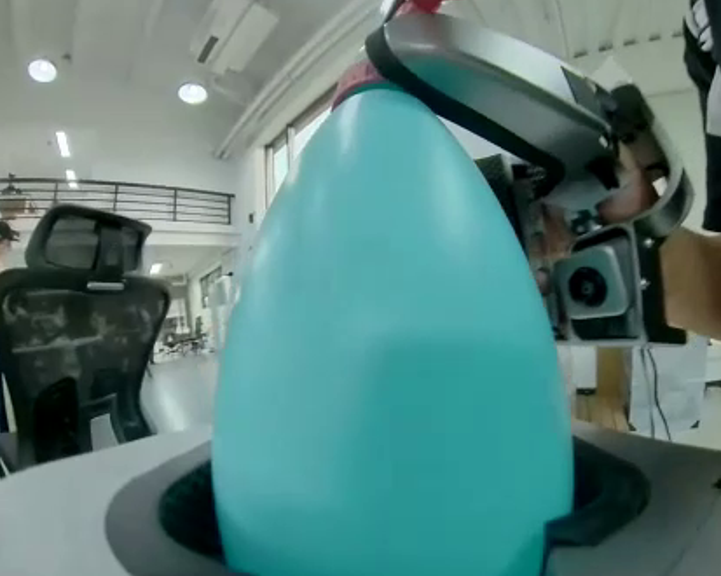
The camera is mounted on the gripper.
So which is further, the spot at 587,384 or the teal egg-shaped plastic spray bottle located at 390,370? the spot at 587,384
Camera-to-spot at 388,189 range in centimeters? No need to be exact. around 7 centimeters
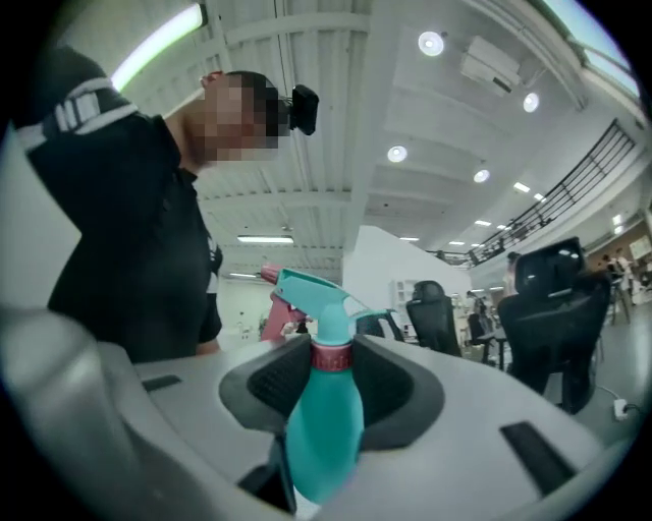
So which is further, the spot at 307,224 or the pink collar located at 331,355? the spot at 307,224
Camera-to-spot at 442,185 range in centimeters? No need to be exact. around 402 centimeters
